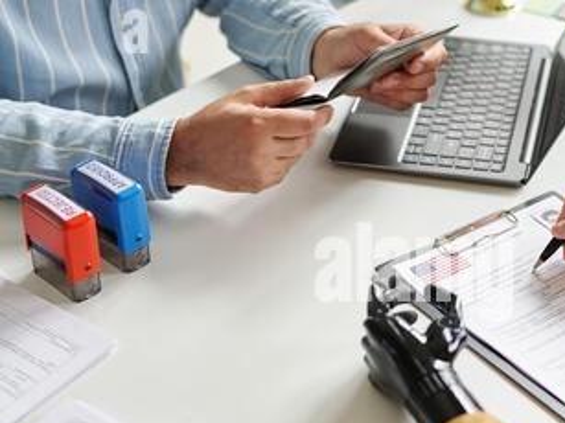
How far is the laptop keyboard near (x=472, y=109) away from the clipboard clip near (x=472, y=228) in cm? No need to be exact. Write numbers in words.
twenty centimetres
The clipboard clip — depth in cm? No need to be exact. Write numbers in words.
one hundred thirty-six centimetres
closer to camera: the laptop keyboard or the visa application form near (x=562, y=313)?
the visa application form
